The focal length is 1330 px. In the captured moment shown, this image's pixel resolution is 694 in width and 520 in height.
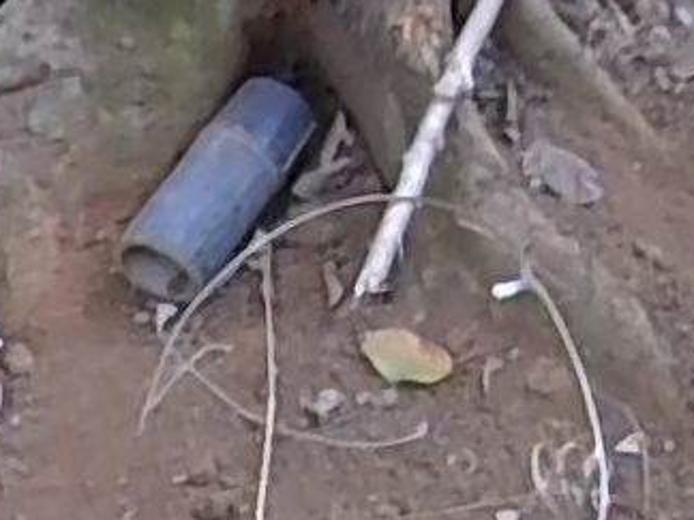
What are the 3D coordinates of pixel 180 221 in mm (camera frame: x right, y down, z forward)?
(-151, -36, 1245)

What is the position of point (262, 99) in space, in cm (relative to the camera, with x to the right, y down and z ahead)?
(-8.3, -16.0, 133.2)

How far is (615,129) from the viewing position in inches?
52.47

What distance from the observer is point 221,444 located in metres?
1.135

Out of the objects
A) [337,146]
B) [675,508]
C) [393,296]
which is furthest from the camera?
[337,146]

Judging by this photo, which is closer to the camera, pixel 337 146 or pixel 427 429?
pixel 427 429

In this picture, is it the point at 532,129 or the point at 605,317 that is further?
the point at 532,129

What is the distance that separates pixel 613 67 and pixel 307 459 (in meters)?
0.571

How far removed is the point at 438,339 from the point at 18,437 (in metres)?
0.369

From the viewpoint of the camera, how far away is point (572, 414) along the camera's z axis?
1131mm

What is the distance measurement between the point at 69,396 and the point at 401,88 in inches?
16.27

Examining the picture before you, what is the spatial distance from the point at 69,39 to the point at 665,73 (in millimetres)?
612

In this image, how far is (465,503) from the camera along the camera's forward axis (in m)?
1.080

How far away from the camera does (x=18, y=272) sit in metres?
1.250

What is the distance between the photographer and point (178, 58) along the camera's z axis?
129.2 centimetres

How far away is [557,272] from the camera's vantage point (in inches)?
46.41

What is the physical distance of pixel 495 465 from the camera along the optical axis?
1.101 m

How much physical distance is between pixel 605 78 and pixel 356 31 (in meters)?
0.271

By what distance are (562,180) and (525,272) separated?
136 mm

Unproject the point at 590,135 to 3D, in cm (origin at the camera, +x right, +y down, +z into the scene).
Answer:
(24.4, -12.5, 131.8)

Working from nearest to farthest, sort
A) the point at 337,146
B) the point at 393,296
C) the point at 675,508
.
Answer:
the point at 675,508
the point at 393,296
the point at 337,146

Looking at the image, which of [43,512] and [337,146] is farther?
[337,146]

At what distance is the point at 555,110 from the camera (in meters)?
1.338
